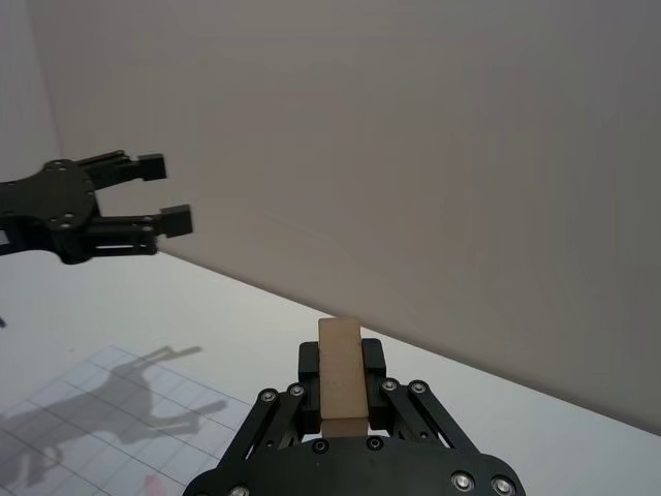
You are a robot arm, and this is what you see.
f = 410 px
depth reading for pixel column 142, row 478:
0.288 metres
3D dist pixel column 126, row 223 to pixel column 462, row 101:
0.276 metres
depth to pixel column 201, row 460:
0.303 metres
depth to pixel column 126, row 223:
0.235 metres
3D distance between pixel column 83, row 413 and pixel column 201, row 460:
0.117 metres
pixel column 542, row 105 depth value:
0.316 metres
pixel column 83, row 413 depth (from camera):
0.336 metres
